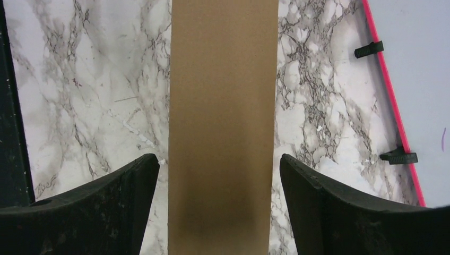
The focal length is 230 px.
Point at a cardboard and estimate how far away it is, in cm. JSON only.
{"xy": [224, 30], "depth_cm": 12.8}
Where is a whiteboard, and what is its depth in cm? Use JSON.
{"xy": [411, 22], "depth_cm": 26.7}
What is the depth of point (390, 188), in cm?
33.5
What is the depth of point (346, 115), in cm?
32.4
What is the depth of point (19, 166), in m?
0.302
